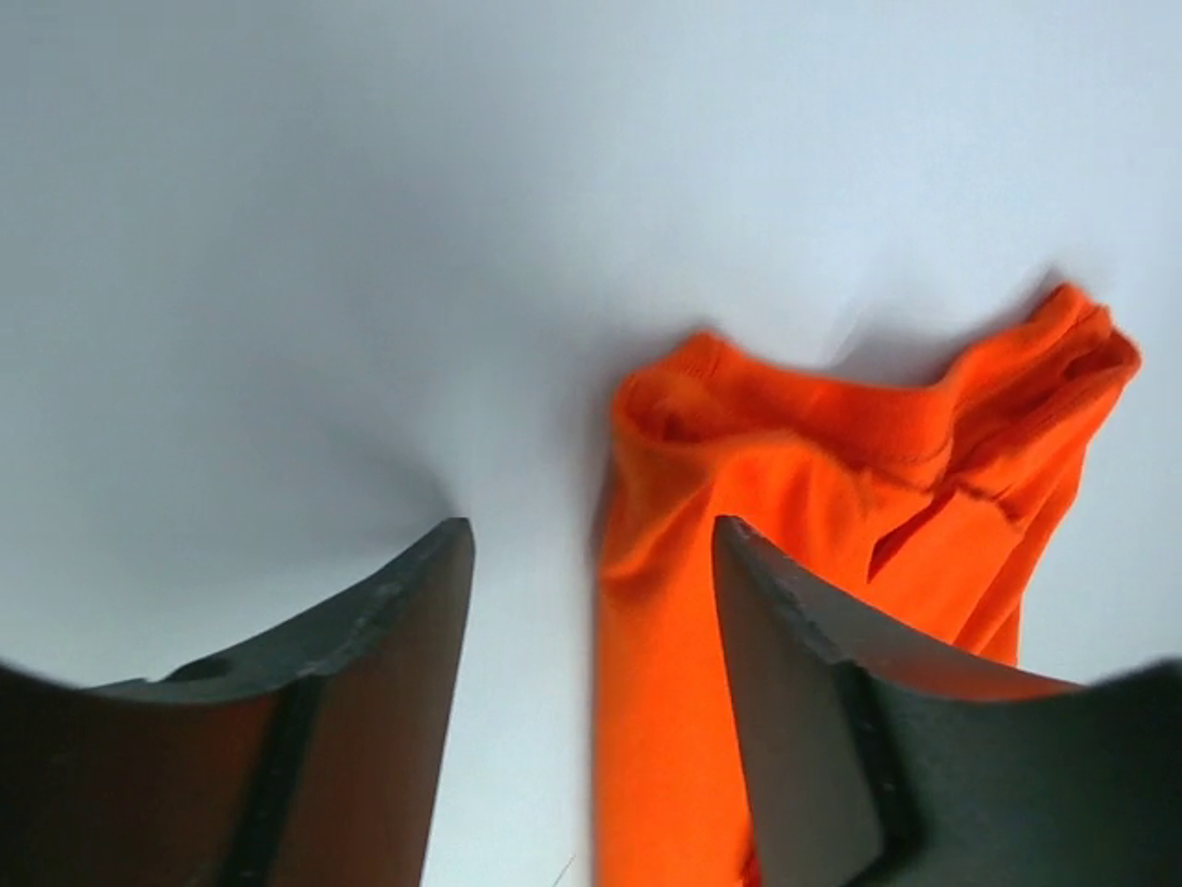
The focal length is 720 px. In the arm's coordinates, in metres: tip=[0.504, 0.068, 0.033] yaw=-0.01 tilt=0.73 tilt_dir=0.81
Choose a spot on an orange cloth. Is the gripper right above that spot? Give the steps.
Orange cloth: at (920, 498)
Spot straight below the gripper: (542, 498)
Offset right in the picture ≈ 0.111 m
Offset up in the picture ≈ -0.018 m
Picture right, in the arm's axes = (cos(yaw), sin(yaw)) = (cos(-0.01), sin(-0.01)) = (1.000, -0.010)
Picture up, in the arm's axes = (-sin(yaw), cos(yaw)) = (0.010, 1.000)
Move = offset right × picture right + offset up × picture up = 0.111 × (1.000, -0.010) + (-0.018) × (0.010, 1.000) = (0.111, -0.019) m
Target = tip + move = (0.504, 0.068) + (0.111, -0.019) = (0.615, 0.049) m
Length of the move = √(0.111² + (-0.019)²) = 0.113 m
Lined up (within 0.02 m)? 0.113 ≥ 0.02, so no
